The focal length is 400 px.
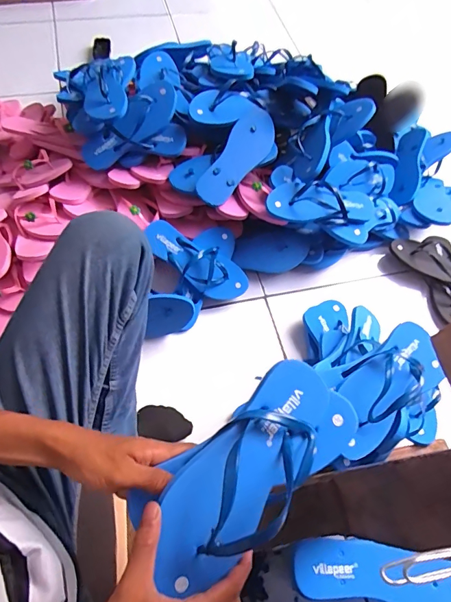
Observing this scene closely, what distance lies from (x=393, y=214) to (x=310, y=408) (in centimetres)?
70.0

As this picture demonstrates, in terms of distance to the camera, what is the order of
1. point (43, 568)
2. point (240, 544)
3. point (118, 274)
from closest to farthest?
point (240, 544)
point (43, 568)
point (118, 274)

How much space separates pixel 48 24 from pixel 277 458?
1.504 metres

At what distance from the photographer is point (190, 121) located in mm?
826

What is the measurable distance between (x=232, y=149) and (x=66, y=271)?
20.29 inches

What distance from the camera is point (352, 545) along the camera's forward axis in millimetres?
573

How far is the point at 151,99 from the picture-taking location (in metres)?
0.820

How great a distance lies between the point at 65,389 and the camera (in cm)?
45.2

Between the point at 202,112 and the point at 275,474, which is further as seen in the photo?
the point at 202,112

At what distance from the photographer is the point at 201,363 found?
0.903m

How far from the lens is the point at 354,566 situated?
21.54 inches

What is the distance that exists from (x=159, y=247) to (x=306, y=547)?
57.9 cm

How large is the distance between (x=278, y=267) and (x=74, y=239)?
1.737 ft

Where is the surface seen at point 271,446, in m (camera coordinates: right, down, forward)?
(0.045, 0.141, 0.387)

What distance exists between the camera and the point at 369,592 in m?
0.532

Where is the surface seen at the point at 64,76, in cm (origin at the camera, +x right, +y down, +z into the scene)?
(-39.1, -54.6, 96.7)

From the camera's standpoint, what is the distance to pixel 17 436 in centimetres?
37.3

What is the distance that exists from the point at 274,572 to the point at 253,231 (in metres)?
0.644

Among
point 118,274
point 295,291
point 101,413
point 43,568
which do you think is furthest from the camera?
point 295,291

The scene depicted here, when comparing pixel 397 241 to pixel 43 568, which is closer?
pixel 43 568

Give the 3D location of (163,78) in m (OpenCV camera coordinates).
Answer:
(-0.131, -0.469, 0.838)

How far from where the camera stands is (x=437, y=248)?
3.067 feet

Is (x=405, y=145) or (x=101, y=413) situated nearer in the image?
(x=101, y=413)
